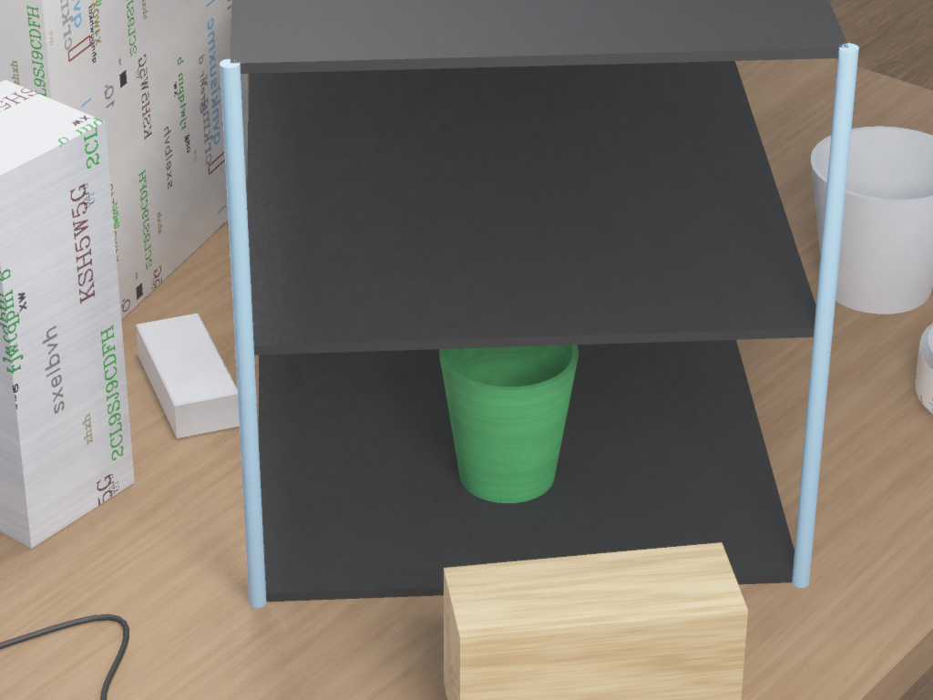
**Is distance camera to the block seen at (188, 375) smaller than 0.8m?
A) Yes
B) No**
B)

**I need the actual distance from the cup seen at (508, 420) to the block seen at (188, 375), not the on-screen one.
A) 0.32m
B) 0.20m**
B)

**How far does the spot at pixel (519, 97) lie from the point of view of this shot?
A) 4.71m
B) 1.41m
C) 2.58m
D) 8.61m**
B)

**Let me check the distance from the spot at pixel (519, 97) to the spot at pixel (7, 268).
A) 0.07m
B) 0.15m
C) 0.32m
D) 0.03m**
C)

